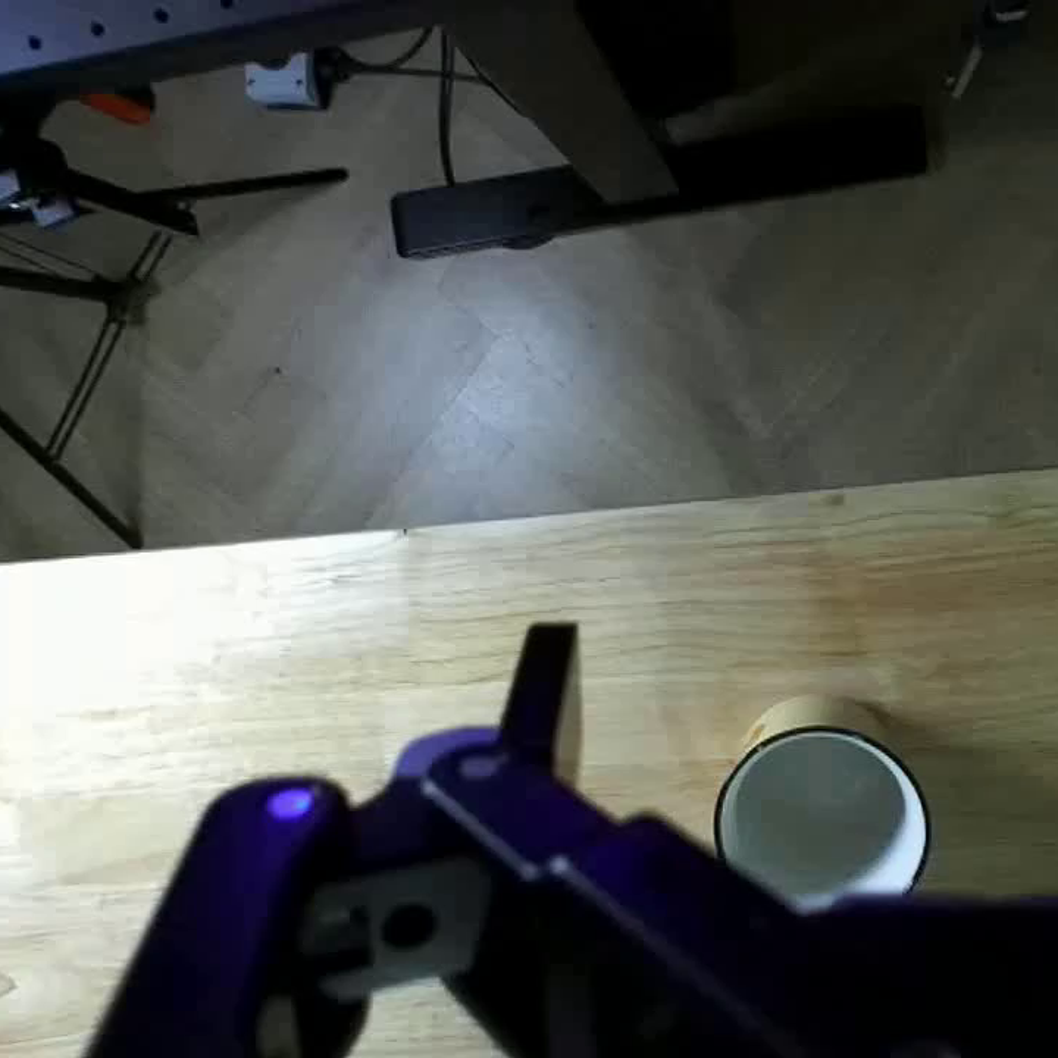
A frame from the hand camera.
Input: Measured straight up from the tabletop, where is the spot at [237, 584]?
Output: Its height is 0 mm.
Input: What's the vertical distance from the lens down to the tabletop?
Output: It's 559 mm up.
